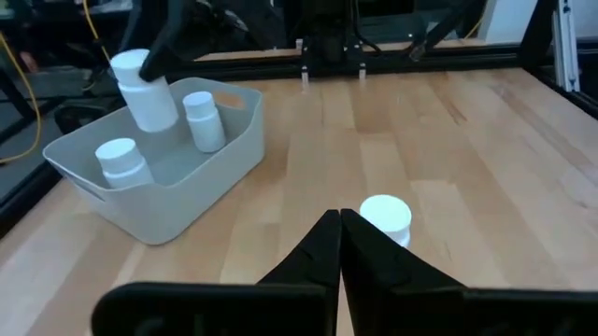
Measured from the camera, the surface at <111, 197> is 243 millimetres away.
Comparing how far the surface at <64, 67> and the surface at <291, 66> are from the camera, the nearer is the surface at <291, 66>.
With the surface at <262, 212> set to zero depth, the surface at <100, 67> sits at 2166 millimetres.
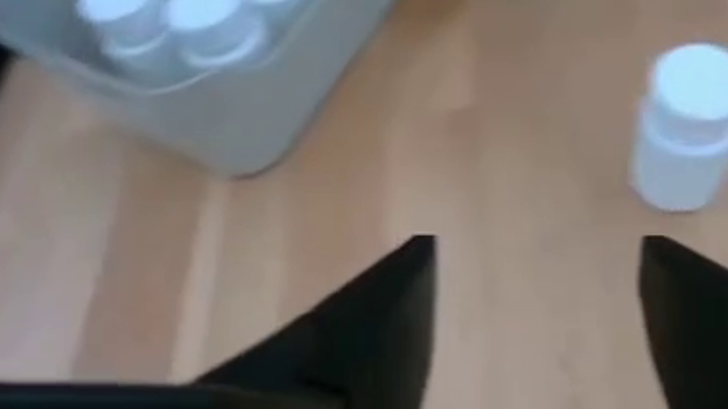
Measured from the camera, the surface at <64, 369> is 301 millimetres away.
Comparing how far the surface at <481, 406> and the surface at <423, 307> are from the camera, the nearer is the surface at <423, 307>.
With the surface at <172, 27> set to zero depth, the surface at <435, 64> sits at 44 millimetres.
